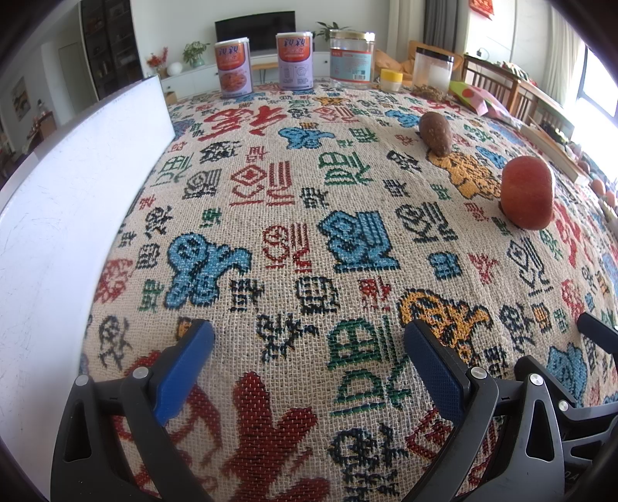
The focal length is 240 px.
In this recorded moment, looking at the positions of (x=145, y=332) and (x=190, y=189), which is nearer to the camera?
(x=145, y=332)

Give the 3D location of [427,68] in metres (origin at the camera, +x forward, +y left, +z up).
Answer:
(0.329, -0.251, 0.387)

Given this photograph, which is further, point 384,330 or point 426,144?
point 426,144

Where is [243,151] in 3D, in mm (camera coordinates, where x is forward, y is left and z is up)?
(219, 63, 105)

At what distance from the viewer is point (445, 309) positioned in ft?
0.38

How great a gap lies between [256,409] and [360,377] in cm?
5.0

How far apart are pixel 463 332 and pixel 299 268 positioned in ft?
0.33

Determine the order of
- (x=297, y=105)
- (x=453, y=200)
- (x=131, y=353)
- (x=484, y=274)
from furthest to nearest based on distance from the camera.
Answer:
(x=297, y=105)
(x=453, y=200)
(x=484, y=274)
(x=131, y=353)

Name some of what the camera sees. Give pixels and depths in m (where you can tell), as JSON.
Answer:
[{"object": "white board", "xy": [70, 217]}, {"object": "desk", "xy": [271, 217], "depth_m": 0.160}]

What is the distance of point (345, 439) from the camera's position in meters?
0.08

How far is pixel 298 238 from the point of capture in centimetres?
14.8

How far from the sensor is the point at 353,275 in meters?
0.13

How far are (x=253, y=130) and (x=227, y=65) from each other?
0.21m

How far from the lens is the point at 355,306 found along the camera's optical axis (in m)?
0.12

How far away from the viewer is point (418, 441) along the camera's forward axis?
0.07m

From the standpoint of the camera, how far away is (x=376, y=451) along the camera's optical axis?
0.246ft

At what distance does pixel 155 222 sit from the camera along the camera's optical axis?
163 millimetres
